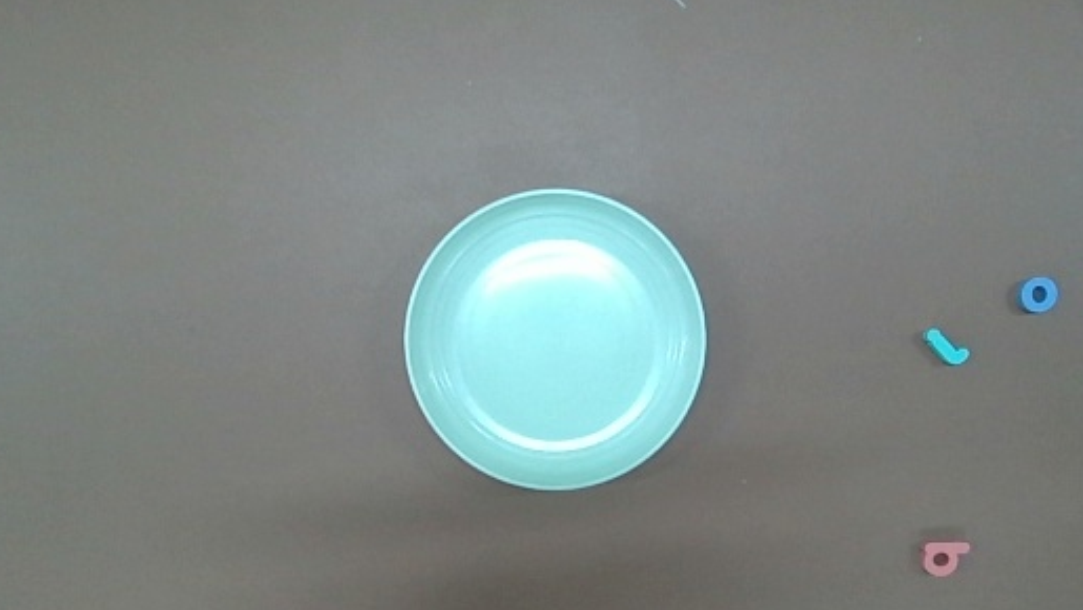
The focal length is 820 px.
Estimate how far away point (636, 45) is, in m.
0.537
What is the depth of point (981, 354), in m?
0.562
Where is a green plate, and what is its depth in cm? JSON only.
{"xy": [556, 339], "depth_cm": 55.4}
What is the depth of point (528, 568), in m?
0.576
